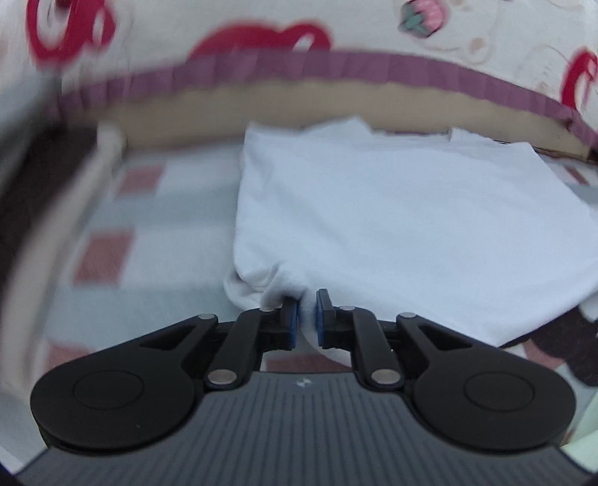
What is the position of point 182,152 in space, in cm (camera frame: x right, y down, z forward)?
(-18.6, -13.1, 38.8)

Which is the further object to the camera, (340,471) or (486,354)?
(486,354)

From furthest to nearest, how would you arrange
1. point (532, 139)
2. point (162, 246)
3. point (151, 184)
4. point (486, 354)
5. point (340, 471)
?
point (532, 139) → point (151, 184) → point (162, 246) → point (486, 354) → point (340, 471)

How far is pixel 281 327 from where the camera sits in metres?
0.098

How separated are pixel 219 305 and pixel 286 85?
29.7 cm

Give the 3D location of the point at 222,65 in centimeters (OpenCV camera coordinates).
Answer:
(-10.8, -22.9, 30.9)

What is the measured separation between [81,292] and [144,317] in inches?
3.72

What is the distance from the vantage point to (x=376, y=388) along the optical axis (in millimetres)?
58

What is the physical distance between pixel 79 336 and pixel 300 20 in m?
0.431

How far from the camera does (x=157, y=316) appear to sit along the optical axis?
0.208m

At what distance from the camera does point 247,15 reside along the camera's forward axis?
0.858ft

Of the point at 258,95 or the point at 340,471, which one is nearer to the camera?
the point at 340,471

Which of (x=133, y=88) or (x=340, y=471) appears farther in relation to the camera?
(x=133, y=88)

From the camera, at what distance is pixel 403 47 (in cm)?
30.9

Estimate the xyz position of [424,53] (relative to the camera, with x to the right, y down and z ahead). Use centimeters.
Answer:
(17.5, -26.9, 31.4)

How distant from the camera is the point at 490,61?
0.312 m

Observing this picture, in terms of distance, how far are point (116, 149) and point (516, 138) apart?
2.448ft

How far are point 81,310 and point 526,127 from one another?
0.769 metres

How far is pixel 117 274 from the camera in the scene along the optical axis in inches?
9.27

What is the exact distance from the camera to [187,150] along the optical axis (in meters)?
0.393

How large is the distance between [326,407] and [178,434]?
0.032 metres

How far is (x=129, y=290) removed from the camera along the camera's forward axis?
0.224 m

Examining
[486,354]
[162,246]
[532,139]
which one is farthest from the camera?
[532,139]
